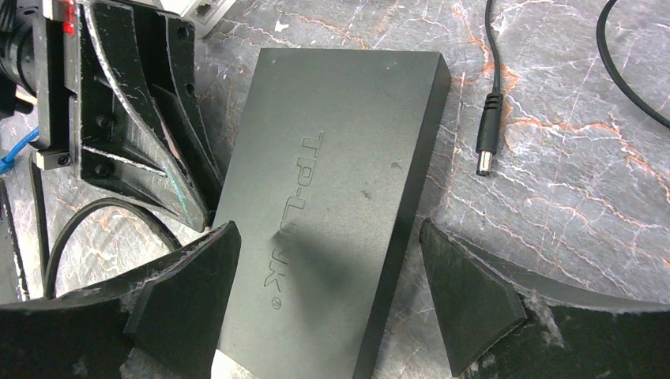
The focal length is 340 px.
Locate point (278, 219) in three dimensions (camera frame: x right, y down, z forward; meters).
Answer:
(-0.027, 0.014, 0.167)

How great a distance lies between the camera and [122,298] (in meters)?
0.069

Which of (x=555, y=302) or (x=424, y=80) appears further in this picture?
(x=424, y=80)

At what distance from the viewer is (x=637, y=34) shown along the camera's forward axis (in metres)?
0.127

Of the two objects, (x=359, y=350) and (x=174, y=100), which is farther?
(x=174, y=100)

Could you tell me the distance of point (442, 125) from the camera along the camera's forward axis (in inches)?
6.21

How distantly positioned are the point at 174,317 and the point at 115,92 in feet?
0.436

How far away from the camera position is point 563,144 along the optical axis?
0.438 feet

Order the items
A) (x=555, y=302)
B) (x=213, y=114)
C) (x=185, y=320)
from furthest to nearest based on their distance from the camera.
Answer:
(x=213, y=114)
(x=185, y=320)
(x=555, y=302)

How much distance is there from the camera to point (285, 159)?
0.557ft

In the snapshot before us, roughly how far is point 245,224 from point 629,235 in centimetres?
16.1

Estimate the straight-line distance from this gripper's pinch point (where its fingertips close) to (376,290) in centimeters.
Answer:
3.3

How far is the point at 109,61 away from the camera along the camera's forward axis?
0.164 metres

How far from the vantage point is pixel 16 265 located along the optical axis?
35.0cm

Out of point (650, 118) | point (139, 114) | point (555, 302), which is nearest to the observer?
point (555, 302)

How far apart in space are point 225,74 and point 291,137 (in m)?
0.100

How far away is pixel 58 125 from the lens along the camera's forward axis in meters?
0.186

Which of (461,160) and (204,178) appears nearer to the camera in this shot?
(461,160)

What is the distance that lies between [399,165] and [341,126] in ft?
0.112

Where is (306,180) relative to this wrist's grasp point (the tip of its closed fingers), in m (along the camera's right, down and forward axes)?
(-0.011, -0.022, 0.013)

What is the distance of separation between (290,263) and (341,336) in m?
0.040

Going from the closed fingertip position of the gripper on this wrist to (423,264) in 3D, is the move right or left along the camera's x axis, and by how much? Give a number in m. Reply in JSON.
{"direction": "right", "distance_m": 0.042}

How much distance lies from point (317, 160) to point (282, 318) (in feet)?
0.246

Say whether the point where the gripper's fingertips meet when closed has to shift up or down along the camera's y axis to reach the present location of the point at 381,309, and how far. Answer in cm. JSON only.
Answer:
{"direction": "down", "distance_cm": 3.5}

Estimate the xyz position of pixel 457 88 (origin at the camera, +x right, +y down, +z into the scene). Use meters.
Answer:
(0.057, -0.047, 0.156)

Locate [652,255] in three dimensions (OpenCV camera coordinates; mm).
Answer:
(110, 22, 117)

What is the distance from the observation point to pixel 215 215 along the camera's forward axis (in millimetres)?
188
